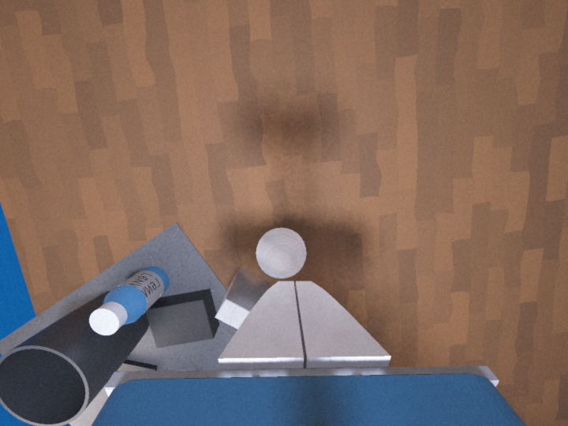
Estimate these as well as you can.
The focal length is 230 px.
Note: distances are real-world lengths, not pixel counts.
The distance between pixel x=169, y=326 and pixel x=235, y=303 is 13.1 cm.
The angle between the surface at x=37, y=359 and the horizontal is 89°.
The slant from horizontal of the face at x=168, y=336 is 0°.
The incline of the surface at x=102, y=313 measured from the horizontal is 1°.
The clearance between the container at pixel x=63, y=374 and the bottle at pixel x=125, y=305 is 1.0 cm.
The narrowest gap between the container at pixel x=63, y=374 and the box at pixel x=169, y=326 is 1.6 cm.
